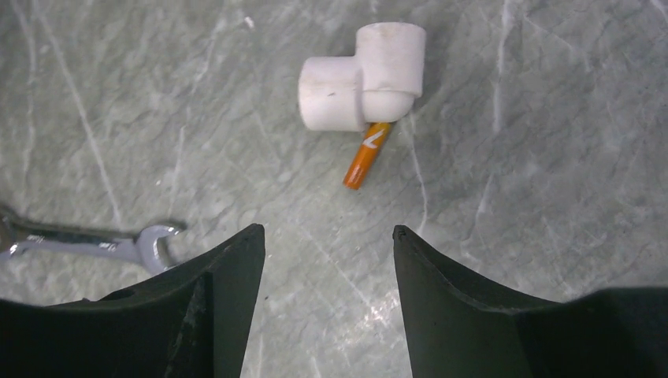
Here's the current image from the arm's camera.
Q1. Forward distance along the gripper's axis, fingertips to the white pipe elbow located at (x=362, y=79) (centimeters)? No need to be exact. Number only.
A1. 6

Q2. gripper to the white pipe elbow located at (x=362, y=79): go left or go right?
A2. right

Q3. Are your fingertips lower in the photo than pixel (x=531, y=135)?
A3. yes

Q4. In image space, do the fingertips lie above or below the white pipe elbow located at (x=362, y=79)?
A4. below

